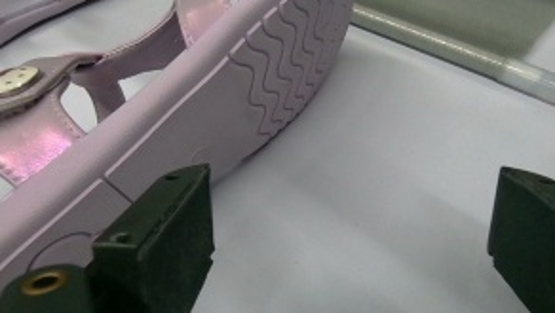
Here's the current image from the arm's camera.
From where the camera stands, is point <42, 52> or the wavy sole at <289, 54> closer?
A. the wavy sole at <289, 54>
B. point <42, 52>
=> A
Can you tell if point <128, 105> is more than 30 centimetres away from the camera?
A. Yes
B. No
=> B
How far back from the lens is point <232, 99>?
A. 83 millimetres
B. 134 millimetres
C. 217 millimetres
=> B
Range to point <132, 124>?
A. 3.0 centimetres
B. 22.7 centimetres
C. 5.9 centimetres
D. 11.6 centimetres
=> D
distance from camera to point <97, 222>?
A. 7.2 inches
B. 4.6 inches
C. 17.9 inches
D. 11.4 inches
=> B
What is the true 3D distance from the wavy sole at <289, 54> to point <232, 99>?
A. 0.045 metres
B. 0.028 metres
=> B
